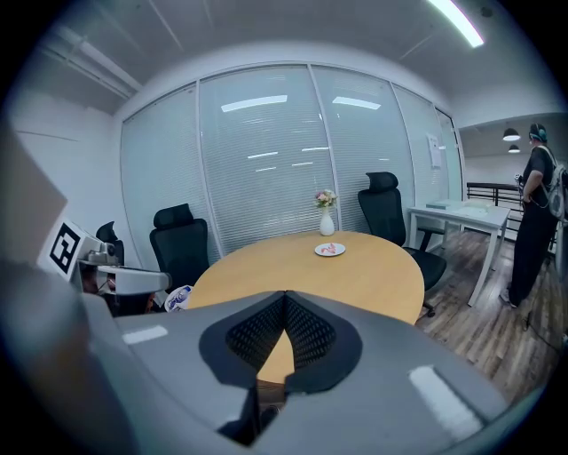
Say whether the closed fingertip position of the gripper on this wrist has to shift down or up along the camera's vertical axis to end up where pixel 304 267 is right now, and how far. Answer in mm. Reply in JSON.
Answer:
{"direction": "down", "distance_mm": 126}

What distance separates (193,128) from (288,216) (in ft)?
3.907

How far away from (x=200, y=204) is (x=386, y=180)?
160.6 cm

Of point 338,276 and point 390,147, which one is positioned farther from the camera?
point 390,147

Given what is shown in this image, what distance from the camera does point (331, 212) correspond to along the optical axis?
45.33 inches

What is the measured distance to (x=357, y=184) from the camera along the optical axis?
1116 millimetres

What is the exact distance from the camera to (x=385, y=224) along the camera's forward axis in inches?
37.71

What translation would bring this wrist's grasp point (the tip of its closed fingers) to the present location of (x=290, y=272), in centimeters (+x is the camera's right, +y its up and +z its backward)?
(3.0, -14.1, -42.6)

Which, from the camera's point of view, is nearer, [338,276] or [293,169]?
[338,276]

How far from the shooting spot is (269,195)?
1093 millimetres

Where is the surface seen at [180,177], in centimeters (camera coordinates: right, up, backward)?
(-93.2, 42.8, -98.0)

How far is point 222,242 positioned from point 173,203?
0.593 metres

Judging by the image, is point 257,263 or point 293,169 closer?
point 257,263

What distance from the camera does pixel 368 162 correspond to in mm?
1085

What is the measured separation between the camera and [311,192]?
43.64 inches

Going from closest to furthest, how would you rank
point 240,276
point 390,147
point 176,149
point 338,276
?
point 338,276
point 240,276
point 176,149
point 390,147

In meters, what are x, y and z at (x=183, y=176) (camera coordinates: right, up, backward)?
(-0.902, 0.434, -0.982)

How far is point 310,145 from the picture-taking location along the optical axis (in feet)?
3.388

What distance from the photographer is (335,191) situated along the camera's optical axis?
1115mm

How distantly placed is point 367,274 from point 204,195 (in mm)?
1235

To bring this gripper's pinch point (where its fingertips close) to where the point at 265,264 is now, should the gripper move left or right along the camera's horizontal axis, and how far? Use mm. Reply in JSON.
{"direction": "left", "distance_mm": 87}

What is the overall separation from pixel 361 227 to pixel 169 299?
1708 mm

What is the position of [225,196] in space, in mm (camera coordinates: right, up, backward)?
(-502, 241, -1069)

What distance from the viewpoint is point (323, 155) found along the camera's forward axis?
1.056 m

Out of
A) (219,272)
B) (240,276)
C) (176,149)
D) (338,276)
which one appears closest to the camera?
(338,276)

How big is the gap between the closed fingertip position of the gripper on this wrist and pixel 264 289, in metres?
0.387

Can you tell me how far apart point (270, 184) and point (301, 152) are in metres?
0.380
